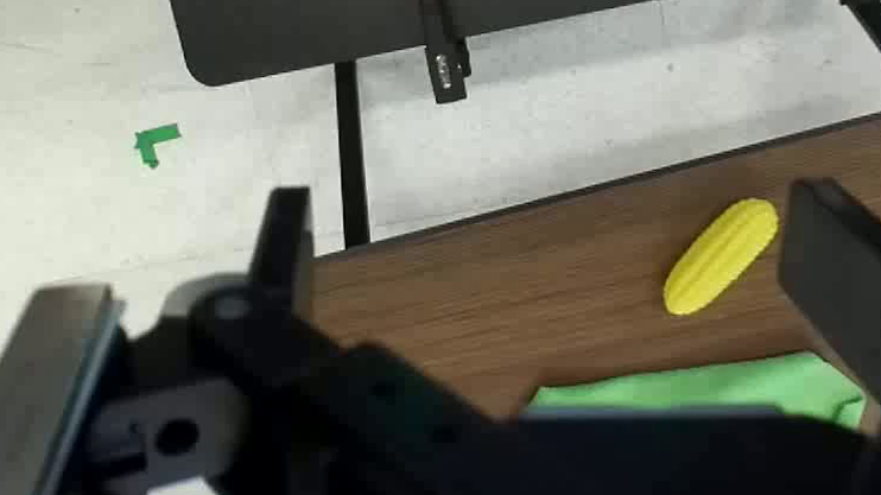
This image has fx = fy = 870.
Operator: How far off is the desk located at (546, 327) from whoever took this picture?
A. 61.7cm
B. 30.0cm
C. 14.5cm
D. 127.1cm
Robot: A.
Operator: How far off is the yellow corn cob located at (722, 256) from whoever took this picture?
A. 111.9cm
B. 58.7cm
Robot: B.
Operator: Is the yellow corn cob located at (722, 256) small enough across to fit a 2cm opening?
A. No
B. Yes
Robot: A.
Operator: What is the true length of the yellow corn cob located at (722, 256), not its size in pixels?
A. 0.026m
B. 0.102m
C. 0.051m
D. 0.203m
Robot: B.
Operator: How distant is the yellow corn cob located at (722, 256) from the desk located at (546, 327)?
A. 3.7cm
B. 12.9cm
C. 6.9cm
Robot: B.
